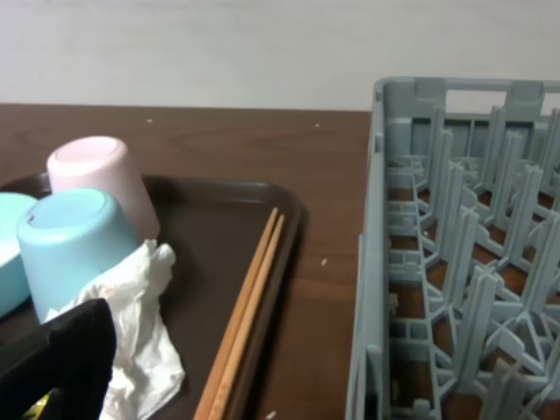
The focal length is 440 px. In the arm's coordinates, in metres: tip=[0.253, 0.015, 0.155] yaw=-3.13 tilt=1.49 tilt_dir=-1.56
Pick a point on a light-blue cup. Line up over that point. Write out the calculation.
Light-blue cup: pixel (75, 231)
Going straight down, the gripper lands: below the picture
Gap right in the picture: about -0.151 m
Gap up in the picture: about 0.135 m
Picture right, in the arm's axes = (cos(yaw), sin(yaw)) = (cos(-3.13), sin(-3.13)) = (-1.000, -0.012)
Picture up, in the arm's axes = (-sin(yaw), cos(yaw)) = (0.012, -1.000)
Move = gap right * picture right + gap up * picture up = -0.151 * (-1.000, -0.012) + 0.135 * (0.012, -1.000) = (0.153, -0.133) m
Target = tip + move = (0.253, 0.015) + (0.153, -0.133) = (0.406, -0.118) m
Length of the move = sqrt(0.153^2 + (-0.133)^2) = 0.203 m
Already lined up (within 0.02 m)? 0.203 >= 0.02, so no
